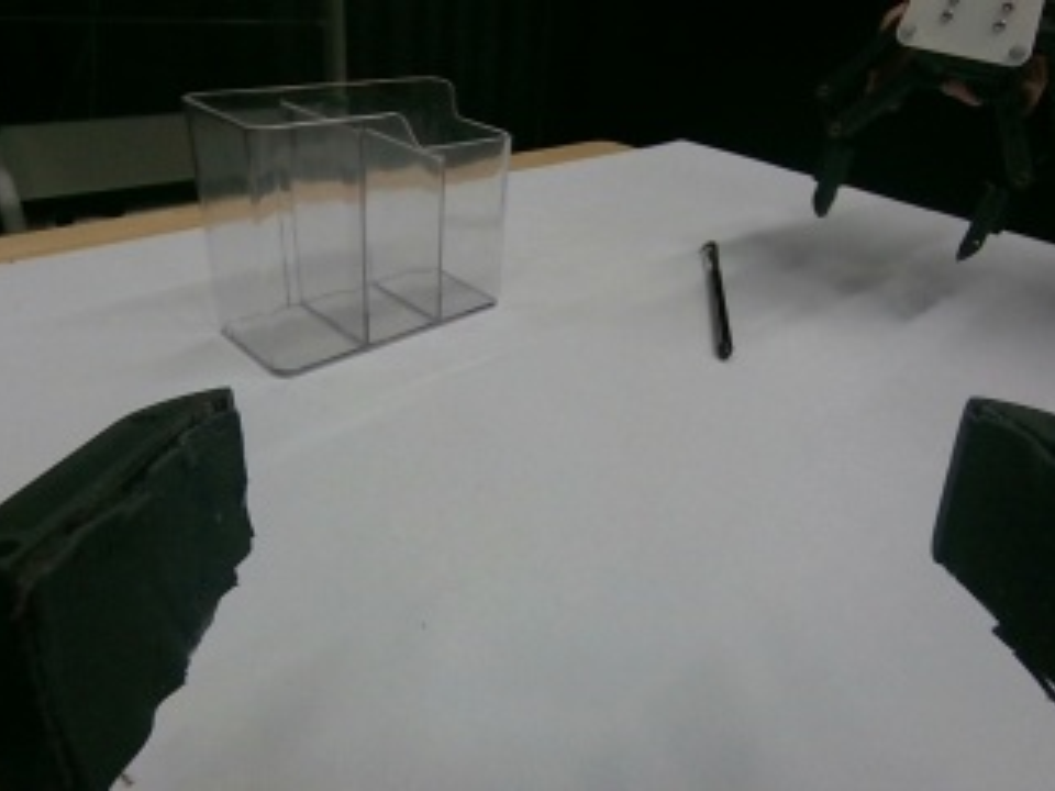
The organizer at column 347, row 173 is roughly 0.132 m across.
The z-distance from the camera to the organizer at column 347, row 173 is 0.276 m.
